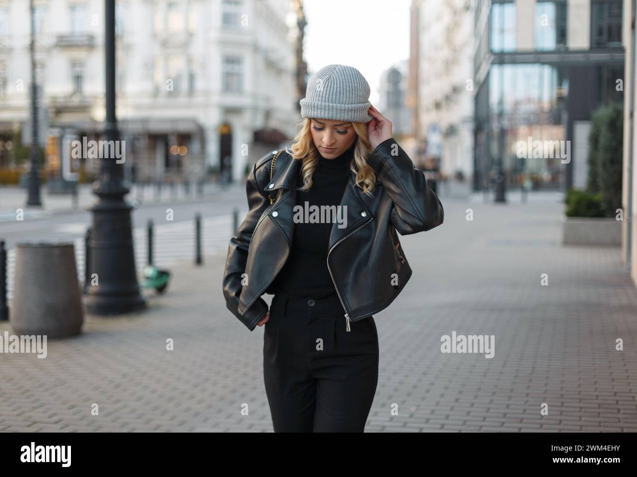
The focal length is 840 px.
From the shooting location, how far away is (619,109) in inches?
684

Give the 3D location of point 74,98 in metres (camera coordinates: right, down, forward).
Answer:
(-17.11, -9.84, 58.82)

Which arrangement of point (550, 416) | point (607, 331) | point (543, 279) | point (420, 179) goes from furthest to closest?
point (543, 279), point (607, 331), point (550, 416), point (420, 179)

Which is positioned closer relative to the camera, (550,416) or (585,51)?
(550,416)

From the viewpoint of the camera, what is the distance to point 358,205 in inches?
125

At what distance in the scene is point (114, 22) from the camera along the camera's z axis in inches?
393

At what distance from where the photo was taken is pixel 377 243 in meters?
3.15

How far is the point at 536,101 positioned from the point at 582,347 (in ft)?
118

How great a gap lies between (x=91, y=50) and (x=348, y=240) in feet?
194

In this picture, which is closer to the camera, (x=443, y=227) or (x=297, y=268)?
(x=297, y=268)

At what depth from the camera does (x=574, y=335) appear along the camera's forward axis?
8276 millimetres

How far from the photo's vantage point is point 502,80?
139 ft

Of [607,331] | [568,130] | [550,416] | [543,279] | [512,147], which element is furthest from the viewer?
[512,147]

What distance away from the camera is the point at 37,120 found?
29.8m

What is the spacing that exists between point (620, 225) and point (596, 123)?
3.06 m

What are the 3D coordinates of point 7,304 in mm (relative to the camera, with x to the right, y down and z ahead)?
(-3728, 788, 10055)

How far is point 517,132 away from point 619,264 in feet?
102

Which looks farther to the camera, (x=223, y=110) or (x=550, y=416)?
(x=223, y=110)

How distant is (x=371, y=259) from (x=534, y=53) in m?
37.3

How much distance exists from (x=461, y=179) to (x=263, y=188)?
64227mm

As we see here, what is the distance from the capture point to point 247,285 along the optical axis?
130 inches

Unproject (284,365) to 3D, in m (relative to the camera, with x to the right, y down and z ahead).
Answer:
(-0.13, 0.50, 3.26)

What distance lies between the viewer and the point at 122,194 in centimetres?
987
